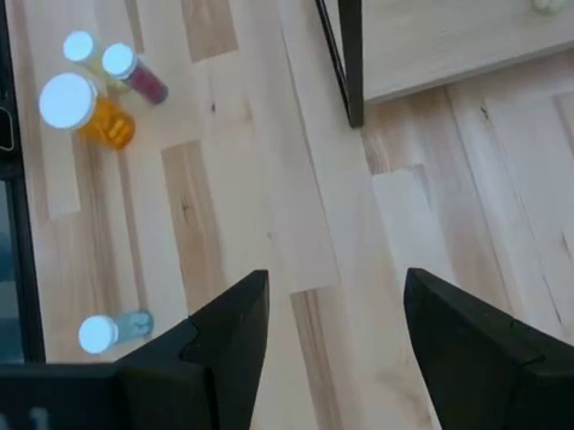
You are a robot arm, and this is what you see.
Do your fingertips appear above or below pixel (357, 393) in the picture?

Above

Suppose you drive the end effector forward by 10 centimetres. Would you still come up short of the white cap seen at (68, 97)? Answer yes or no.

Yes

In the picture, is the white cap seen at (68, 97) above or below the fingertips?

Above

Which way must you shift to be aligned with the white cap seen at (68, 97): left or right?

left

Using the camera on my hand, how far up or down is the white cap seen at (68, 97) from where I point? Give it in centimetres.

3.7 up

